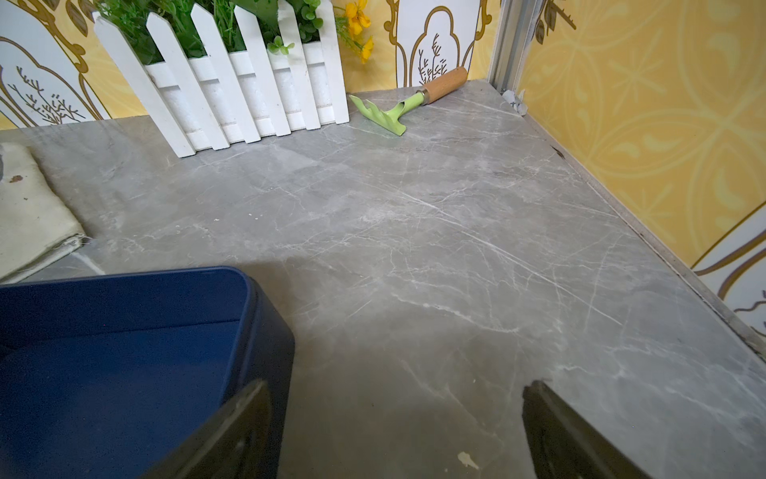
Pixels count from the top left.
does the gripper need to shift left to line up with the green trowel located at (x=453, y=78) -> no
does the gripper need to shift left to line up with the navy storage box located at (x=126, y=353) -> yes
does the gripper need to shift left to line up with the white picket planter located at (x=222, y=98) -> yes
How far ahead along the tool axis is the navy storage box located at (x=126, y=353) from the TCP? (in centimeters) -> about 5.7 centimeters
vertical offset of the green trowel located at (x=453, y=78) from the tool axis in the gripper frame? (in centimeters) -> up 10.9 centimeters
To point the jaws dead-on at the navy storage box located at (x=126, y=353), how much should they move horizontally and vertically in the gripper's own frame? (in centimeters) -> left 16.4 centimeters, down 4.6 centimeters
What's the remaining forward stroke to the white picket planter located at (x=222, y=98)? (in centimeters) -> about 25.9 centimeters
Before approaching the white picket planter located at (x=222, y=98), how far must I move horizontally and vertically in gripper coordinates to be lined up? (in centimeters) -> left 18.2 centimeters, up 8.6 centimeters
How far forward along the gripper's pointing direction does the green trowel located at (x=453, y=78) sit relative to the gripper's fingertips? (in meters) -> about 0.394 meters
